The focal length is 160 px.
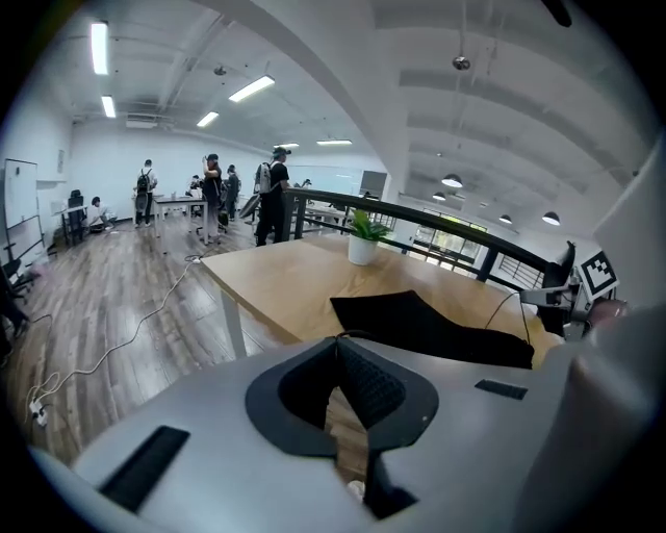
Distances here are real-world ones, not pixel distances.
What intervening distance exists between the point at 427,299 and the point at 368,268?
0.714 ft

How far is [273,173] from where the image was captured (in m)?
1.925

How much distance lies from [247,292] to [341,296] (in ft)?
0.654

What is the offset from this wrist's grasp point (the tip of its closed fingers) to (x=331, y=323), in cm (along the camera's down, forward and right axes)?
(5.0, 15.0, -1.2)

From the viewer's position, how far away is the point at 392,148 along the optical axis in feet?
9.964

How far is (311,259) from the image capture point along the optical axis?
51.3cm

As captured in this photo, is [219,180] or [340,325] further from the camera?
[219,180]

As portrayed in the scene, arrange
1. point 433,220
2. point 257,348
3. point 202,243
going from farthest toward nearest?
point 202,243, point 257,348, point 433,220

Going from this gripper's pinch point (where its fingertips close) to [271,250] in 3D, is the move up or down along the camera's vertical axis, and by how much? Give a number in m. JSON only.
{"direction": "up", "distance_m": 0.097}

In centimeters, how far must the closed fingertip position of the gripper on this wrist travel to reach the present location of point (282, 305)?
19.9

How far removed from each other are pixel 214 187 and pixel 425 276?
118.86 inches

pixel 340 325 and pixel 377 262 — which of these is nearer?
pixel 340 325

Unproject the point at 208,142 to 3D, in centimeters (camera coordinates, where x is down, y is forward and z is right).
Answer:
(-357.3, 320.7, -368.4)

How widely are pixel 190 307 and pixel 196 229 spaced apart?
8.913 feet

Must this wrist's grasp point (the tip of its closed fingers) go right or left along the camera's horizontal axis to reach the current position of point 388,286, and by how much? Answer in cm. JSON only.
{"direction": "right", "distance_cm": 15.0}

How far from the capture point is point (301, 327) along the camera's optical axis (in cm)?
23.8

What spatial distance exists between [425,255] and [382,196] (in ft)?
15.088

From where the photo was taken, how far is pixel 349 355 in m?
0.092

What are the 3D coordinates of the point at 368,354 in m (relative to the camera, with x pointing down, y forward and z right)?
(0.053, 0.082, 0.020)

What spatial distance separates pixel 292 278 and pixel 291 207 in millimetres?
1103

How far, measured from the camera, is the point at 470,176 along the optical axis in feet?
11.714

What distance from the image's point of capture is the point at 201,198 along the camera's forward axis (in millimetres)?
1995

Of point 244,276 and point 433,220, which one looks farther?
point 433,220

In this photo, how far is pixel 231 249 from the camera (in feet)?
7.522

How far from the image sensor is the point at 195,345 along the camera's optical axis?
765 mm

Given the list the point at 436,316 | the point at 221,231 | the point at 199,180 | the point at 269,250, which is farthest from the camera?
the point at 221,231

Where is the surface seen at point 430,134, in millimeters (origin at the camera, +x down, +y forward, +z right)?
(-3287, 2983, 2473)
